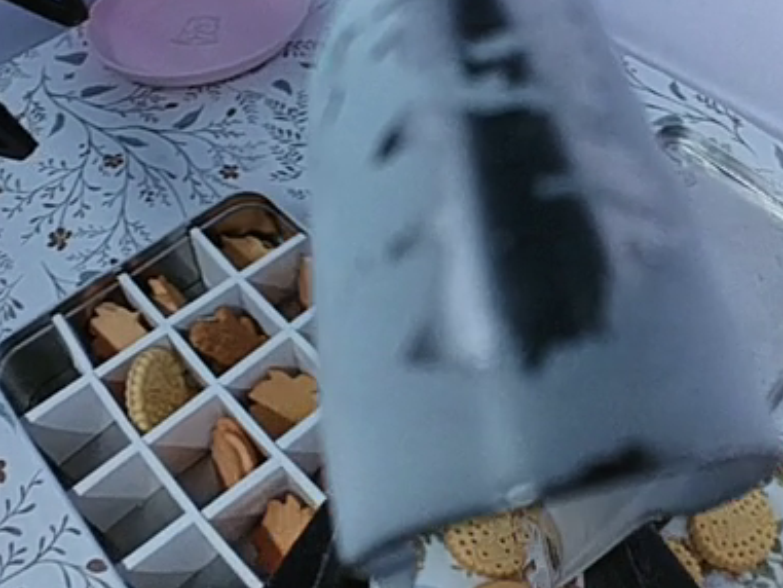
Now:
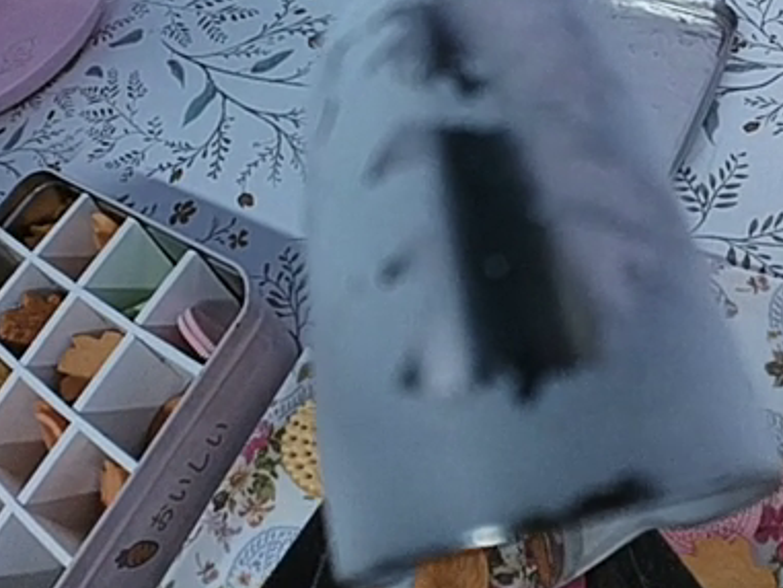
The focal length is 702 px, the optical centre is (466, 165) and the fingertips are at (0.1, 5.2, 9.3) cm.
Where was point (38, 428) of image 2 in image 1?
[212, 440]
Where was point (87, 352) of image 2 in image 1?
[284, 389]
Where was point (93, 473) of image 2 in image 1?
[264, 499]
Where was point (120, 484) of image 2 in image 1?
[299, 518]
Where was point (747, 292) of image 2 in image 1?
out of view
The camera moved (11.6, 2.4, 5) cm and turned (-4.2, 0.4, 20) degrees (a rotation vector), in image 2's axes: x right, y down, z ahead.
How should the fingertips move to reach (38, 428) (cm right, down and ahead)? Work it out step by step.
Same point in image 1: (212, 440)
Lens distortion: too large to triangulate
Depth ≈ 26.0 cm
Right of the camera ≈ -19.3 cm
Down from the camera ≈ 11.9 cm
From the fingertips = (right, down, depth) - fingertips = (-19.3, 11.9, 26.0) - (0.1, 5.2, 9.3) = (-19.4, 6.7, 16.7) cm
Between the fingers? no
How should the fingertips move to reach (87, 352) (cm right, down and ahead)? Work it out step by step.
Same point in image 1: (284, 389)
Lens distortion: too large to triangulate
Depth ≈ 27.5 cm
Right of the camera ≈ -17.0 cm
Down from the camera ≈ 8.4 cm
From the fingertips = (right, down, depth) - fingertips = (-17.0, 8.4, 27.5) - (0.1, 5.2, 9.3) = (-17.1, 3.2, 18.2) cm
Between the fingers? no
